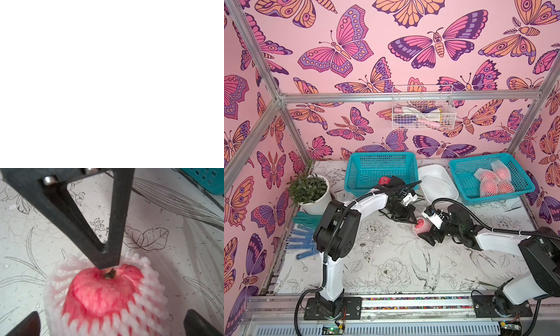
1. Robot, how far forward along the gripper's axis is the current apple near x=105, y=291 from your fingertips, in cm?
around 0.9 cm
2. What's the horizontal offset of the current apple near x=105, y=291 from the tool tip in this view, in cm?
left by 0.5 cm
